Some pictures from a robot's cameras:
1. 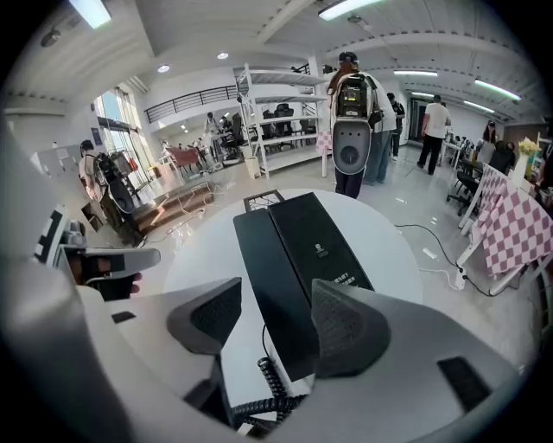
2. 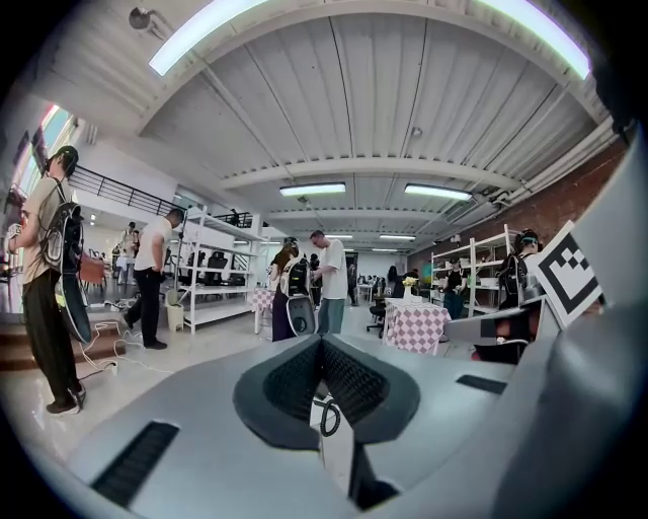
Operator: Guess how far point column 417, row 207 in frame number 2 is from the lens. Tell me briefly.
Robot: Its depth is about 3.46 m.
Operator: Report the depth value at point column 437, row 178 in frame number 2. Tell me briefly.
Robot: Looks like 2.21 m.
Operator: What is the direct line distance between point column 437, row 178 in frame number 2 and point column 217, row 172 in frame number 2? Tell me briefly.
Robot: About 4.29 m, straight-line.
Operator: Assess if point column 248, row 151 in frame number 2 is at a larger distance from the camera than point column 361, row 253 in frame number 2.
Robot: no
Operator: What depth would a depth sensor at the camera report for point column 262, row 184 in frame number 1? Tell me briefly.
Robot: 2.24 m, roughly.
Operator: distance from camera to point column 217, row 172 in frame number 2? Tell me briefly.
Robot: 2.52 m.
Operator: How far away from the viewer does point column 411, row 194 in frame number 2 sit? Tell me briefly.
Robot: That's 2.95 m.
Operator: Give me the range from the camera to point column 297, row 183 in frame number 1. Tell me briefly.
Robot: It's 2.06 m away.
